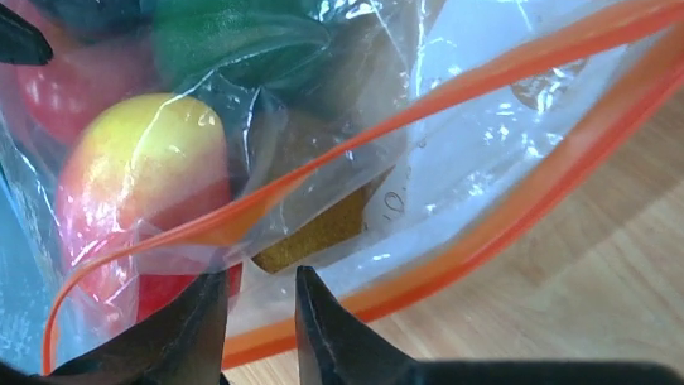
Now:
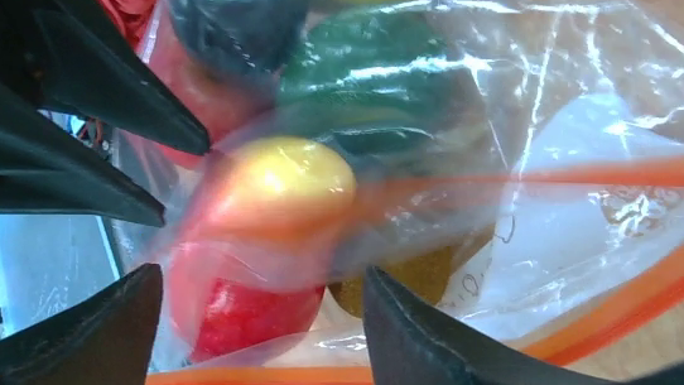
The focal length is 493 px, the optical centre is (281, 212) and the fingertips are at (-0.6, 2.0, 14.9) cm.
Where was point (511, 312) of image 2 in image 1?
[435, 216]
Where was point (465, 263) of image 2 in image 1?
[383, 181]
